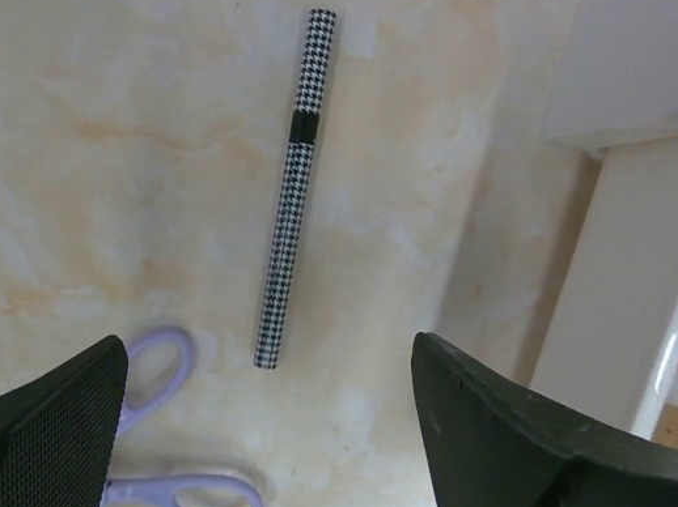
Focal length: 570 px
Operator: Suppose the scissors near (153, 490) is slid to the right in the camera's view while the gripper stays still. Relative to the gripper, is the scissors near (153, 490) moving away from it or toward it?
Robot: toward it
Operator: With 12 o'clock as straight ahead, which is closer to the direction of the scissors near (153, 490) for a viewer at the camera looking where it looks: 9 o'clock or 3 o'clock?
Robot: 9 o'clock
